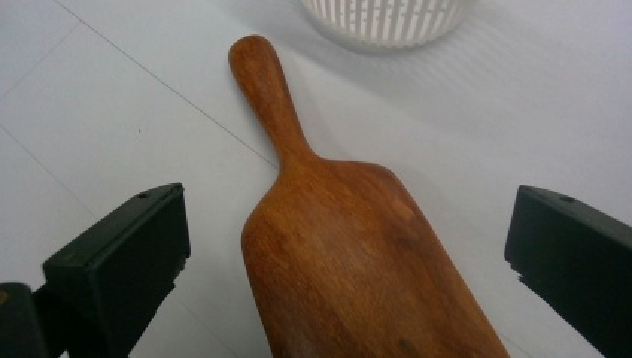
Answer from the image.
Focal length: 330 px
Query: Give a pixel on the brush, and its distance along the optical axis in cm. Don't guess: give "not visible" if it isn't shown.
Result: not visible
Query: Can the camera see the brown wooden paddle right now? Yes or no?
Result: yes
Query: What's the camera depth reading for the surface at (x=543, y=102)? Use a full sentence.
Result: The picture puts the surface at (x=543, y=102) at a depth of 18.7 centimeters.
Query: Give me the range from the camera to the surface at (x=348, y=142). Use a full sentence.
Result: The surface at (x=348, y=142) has a depth from the camera of 19.4 centimeters.
